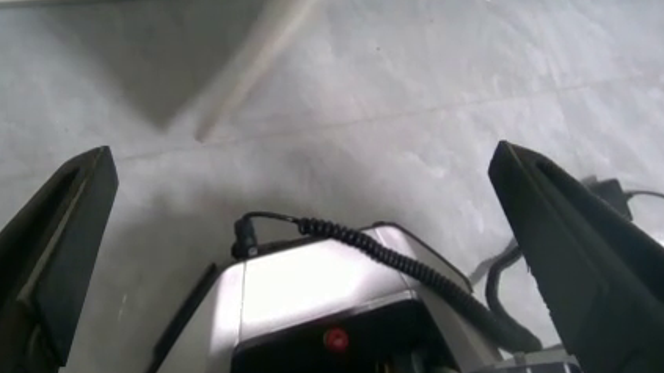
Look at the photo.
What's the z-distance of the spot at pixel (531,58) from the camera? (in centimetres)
115.5 cm

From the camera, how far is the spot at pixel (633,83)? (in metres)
1.278 m

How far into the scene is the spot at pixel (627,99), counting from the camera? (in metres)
1.262 m

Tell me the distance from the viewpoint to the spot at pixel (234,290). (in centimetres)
56.7 cm

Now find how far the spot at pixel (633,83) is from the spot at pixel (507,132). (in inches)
16.2 in

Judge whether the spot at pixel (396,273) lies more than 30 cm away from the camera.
yes

